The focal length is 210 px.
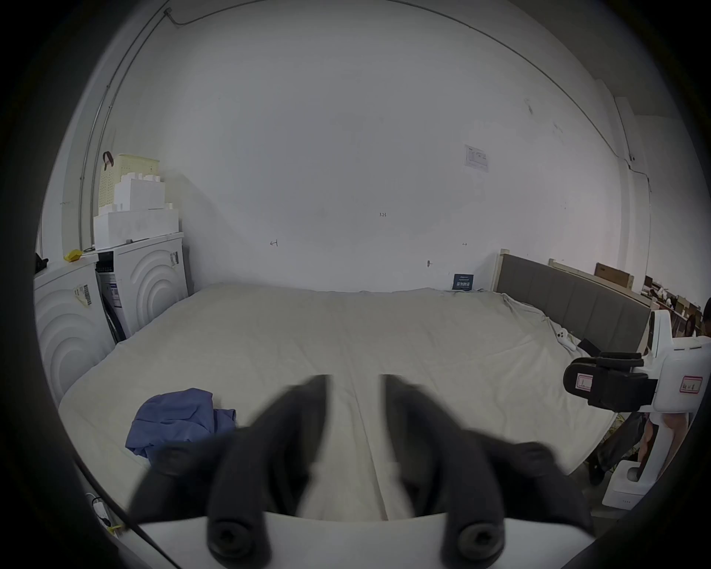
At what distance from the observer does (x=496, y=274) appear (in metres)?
1.365

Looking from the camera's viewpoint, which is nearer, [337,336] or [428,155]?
[337,336]

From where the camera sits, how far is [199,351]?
20.44 inches

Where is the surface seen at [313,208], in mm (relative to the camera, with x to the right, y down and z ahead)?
(-246, -442, 1151)

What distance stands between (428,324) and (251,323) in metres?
0.715

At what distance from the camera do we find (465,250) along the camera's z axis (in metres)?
1.343

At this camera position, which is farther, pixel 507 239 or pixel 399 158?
pixel 507 239

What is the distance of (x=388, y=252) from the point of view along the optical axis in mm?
1281

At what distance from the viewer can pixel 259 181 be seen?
106.0 cm

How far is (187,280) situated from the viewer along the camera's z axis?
1.143 metres

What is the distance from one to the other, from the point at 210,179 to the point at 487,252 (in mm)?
1974

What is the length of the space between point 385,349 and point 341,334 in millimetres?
167

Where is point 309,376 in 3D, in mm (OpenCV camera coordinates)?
(-121, 241, 510)

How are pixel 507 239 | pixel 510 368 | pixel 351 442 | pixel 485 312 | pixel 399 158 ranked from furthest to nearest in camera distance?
pixel 507 239 > pixel 399 158 > pixel 485 312 > pixel 510 368 > pixel 351 442

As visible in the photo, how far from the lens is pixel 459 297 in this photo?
1.187 m

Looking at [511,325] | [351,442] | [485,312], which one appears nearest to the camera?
[351,442]

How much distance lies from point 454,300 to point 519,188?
116.6 cm

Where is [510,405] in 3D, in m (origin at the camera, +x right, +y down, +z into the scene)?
(0.414, 0.323, 0.404)

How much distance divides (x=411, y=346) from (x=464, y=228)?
1.024 m

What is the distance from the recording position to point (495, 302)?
111.1cm

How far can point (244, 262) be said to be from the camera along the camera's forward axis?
118.6cm

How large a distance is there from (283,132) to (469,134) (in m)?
1.259
